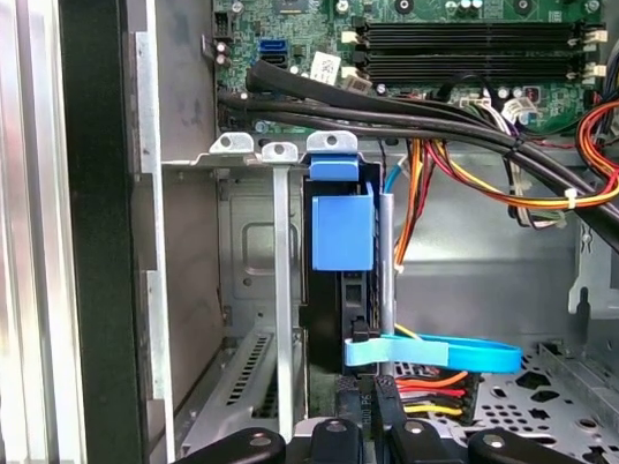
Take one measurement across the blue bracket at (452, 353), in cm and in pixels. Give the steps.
True span ≈ 6.4 cm
Opposite edges: (344, 348), (521, 357)
Span in the image = √((521 − 344)² + (357 − 348)²) = 177 px
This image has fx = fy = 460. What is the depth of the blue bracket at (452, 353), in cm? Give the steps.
Depth = focal length × true span ÷ span in the image = 460 × 6.4 ÷ 177 = 16.6 cm
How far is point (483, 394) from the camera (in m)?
0.258
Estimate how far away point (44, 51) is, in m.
0.309
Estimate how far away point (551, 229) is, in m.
0.317
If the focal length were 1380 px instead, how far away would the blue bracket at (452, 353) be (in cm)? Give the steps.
Depth = focal length × true span ÷ span in the image = 1380 × 6.4 ÷ 177 = 49.9 cm
